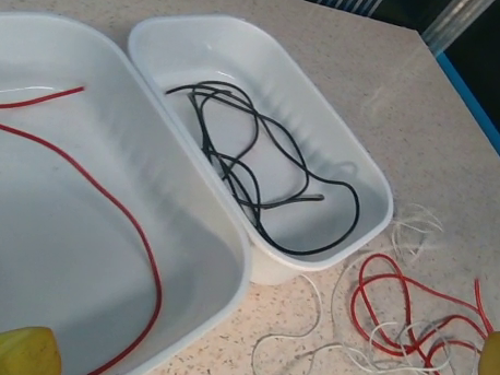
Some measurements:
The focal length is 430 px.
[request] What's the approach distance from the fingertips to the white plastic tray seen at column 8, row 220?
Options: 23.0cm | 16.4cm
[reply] 16.4cm
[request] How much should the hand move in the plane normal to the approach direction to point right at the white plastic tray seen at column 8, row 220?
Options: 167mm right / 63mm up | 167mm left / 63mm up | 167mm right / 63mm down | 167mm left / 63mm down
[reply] 167mm left / 63mm down
